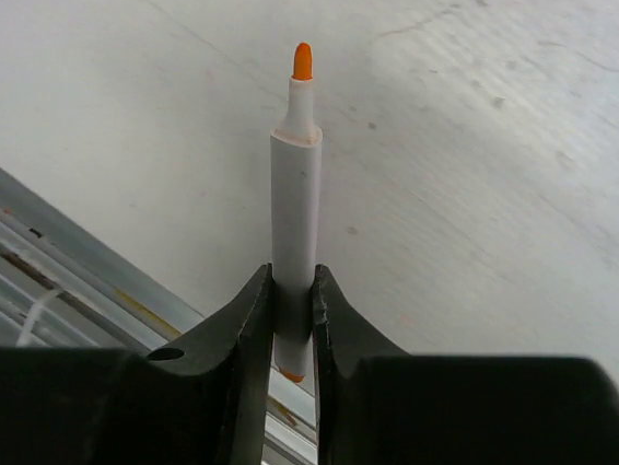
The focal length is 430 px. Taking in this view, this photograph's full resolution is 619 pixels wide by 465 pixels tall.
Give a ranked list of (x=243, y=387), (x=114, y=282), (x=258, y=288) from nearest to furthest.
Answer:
1. (x=243, y=387)
2. (x=258, y=288)
3. (x=114, y=282)

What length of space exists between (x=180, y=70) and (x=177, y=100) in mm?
11

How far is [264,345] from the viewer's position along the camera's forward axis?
108 millimetres

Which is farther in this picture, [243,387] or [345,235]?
[345,235]

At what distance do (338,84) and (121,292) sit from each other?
13.6 centimetres

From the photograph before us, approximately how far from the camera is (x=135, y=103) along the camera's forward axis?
0.163 m

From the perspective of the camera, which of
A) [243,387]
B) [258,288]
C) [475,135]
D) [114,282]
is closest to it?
[243,387]

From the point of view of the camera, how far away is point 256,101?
0.506 feet

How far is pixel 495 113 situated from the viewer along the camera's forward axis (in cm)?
14.1

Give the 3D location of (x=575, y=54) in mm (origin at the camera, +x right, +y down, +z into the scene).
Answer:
(84, -56, 132)

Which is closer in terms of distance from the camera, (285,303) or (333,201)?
(285,303)

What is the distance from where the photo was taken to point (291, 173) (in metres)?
0.108

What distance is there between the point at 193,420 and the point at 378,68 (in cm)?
12.6

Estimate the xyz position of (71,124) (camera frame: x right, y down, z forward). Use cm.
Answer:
(-9.5, -4.3, 17.0)

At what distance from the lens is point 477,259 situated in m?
0.155

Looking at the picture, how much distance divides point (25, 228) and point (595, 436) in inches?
8.92

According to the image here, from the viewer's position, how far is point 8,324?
0.683 feet

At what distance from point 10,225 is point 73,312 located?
0.162ft

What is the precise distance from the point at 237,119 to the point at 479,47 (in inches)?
3.38

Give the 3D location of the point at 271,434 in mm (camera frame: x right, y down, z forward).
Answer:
(-18, 97, 204)

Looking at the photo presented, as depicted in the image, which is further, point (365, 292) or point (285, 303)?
point (365, 292)

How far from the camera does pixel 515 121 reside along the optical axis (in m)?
0.140

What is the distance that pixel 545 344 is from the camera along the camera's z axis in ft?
0.520
